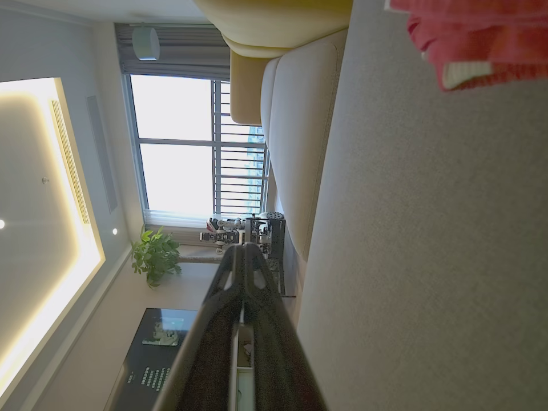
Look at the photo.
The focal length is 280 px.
Comparing the spot at pixel (187, 59) and the spot at pixel (64, 99), the smaller distance from the camera belongs to the spot at pixel (64, 99).
Measured from the camera, the spot at pixel (99, 381) is 240 centimeters away.
In this image, the depth of the spot at pixel (402, 154) is roughly 21 centimeters.
When the spot at pixel (380, 138) and the spot at pixel (501, 24) are compared by distance to the camera, the closer is the spot at pixel (501, 24).
